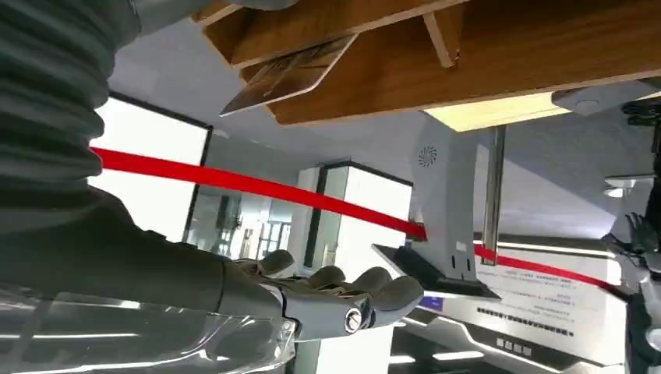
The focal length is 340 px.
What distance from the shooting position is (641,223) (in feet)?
4.626

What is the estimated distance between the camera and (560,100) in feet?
1.138
